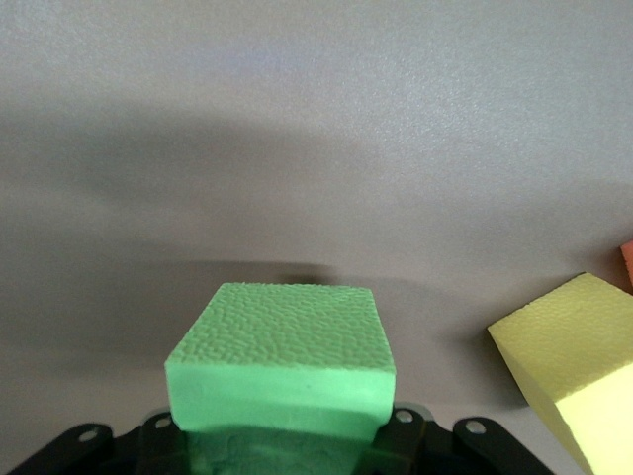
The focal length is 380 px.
Operator: distance from camera to the green block at pixel (282, 360)?
(A) 3 centimeters
(B) 1 centimeter
(C) 10 centimeters
(D) 5 centimeters
Robot: C
Operator: Is point (261, 382) or point (591, 130) the nearer one?
(A) point (591, 130)
(B) point (261, 382)
Robot: B
Operator: Can you tell me whether point (360, 77) or point (598, 247) is closer to the camera?
(A) point (360, 77)
(B) point (598, 247)
Robot: A
